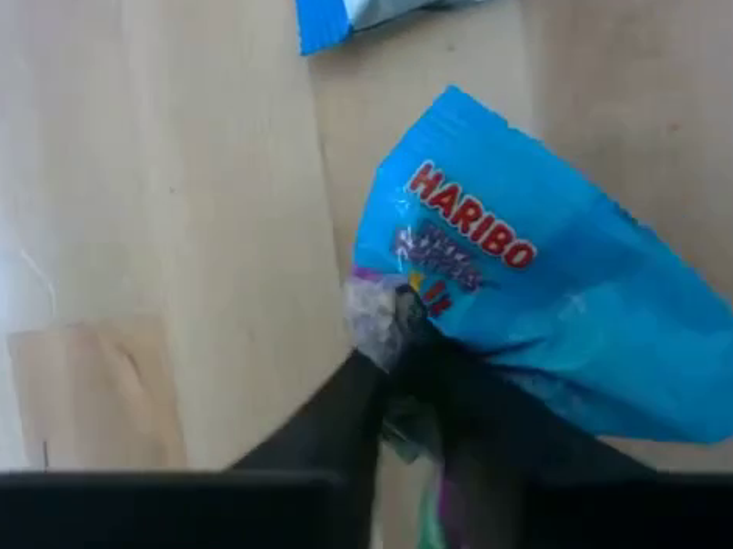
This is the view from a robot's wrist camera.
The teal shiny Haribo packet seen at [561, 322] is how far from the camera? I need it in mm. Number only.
84
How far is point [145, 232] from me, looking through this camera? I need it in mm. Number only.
114
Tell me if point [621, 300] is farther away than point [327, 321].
No
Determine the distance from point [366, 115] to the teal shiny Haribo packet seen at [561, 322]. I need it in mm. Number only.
56
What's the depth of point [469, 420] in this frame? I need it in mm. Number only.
77
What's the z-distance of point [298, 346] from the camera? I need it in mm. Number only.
110
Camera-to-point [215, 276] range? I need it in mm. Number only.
112
